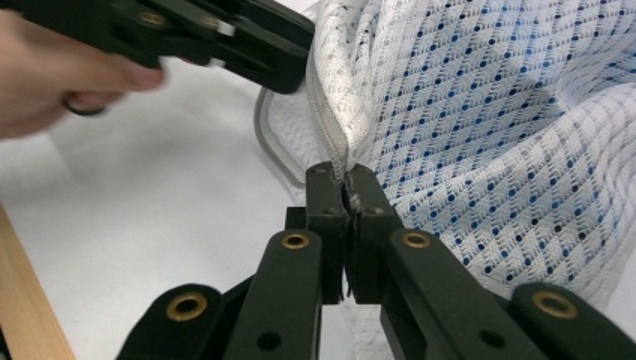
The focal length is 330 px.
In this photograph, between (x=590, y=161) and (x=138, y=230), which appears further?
(x=138, y=230)

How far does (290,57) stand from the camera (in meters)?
0.143

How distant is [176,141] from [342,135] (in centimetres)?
18.1

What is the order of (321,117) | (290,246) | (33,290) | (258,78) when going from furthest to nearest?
1. (33,290)
2. (258,78)
3. (321,117)
4. (290,246)

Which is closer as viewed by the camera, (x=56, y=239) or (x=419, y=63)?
(x=419, y=63)

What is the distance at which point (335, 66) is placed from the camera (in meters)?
0.122

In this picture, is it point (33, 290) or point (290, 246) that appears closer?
point (290, 246)

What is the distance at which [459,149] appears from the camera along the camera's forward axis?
16.5 centimetres

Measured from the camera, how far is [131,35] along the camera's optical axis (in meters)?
0.125

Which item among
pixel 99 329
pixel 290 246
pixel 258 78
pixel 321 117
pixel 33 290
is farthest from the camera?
pixel 33 290

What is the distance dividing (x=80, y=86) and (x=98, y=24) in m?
0.046

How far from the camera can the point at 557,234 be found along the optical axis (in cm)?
13.1

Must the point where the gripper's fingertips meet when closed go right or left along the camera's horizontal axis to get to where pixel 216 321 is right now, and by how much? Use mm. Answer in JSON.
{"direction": "left", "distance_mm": 26}

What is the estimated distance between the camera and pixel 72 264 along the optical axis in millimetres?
225

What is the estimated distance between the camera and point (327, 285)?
0.080 meters

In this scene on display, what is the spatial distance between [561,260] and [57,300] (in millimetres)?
288

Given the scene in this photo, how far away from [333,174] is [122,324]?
176 mm

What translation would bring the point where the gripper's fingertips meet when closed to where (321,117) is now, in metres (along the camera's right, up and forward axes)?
(-0.007, 0.029, 0.008)

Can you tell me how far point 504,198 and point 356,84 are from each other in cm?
7.9

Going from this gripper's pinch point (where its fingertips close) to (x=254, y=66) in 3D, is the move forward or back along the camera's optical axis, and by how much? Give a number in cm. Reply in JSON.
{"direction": "forward", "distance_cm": 3.5}

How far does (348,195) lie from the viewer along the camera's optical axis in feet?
0.307

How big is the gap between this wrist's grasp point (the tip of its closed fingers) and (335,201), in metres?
0.027

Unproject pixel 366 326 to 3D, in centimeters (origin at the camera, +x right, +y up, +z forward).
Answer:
(2.3, -6.8, 15.2)

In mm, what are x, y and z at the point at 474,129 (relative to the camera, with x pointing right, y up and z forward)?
(79, 25, 164)

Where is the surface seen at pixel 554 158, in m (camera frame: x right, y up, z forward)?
(0.096, 0.009, 0.132)

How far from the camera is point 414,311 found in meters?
0.060

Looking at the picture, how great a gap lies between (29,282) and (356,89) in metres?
0.274
